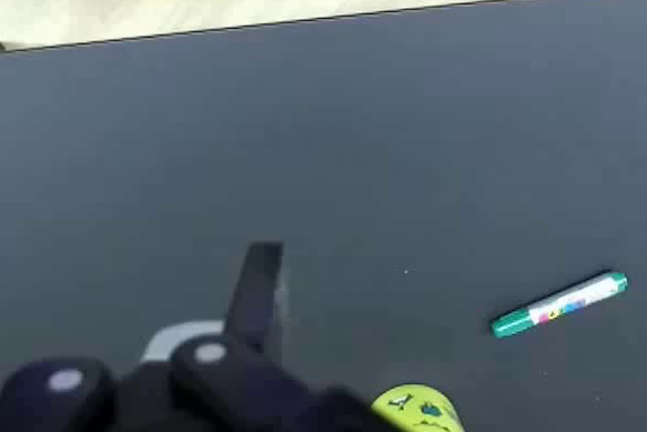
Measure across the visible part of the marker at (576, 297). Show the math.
Actual span ≈ 12.1 cm
Opposite edges: (493, 331), (626, 277)
Span in the image = √((626 − 493)² + (331 − 277)²) = 144 px
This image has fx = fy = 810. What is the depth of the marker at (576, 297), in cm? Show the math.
Distance from the camera = focal length × actual span ÷ span in the image = 810 × 12.1 ÷ 144 = 68.1 cm
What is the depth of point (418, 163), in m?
0.662
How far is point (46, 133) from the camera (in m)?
0.631
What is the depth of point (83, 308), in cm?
66.8
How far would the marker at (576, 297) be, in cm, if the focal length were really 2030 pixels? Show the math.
Distance from the camera = focal length × actual span ÷ span in the image = 2030 × 12.1 ÷ 144 = 170.6 cm
